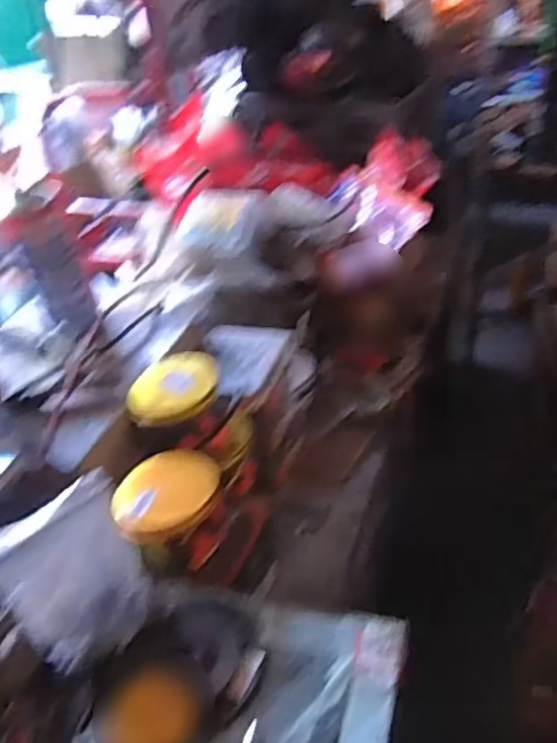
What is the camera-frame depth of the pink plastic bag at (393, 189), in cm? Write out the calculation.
Edge pixels: (431, 146), (353, 228)
True size parallel to the image plane: about 18.4 cm
Size in pixels = sqrt((431 - 353)^2 + (228 - 146)^2) = 113 px
Focal length: about 620 px
Depth = focal length * true size / size in pixels = 620 * 18.4 / 113 = 101.0 cm
